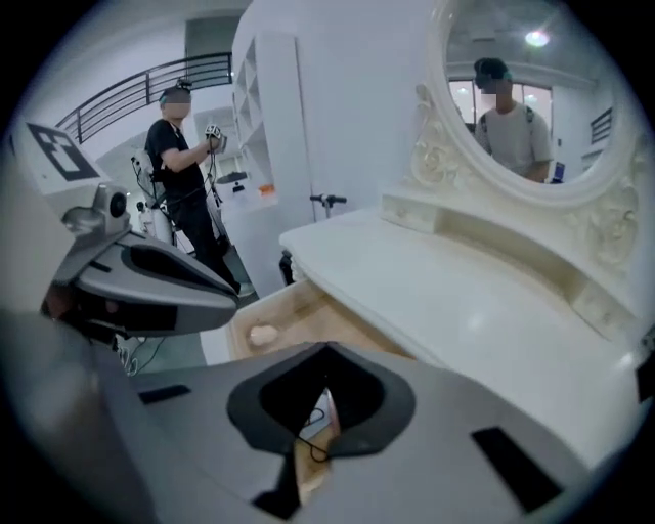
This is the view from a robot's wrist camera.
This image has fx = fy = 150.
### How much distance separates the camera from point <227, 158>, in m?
Around 3.15 metres.

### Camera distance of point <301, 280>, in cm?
About 36 centimetres.

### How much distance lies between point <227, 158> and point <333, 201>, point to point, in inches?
Approximately 170 inches.

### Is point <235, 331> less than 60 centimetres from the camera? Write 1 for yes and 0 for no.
1

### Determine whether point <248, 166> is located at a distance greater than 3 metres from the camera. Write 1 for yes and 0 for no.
0

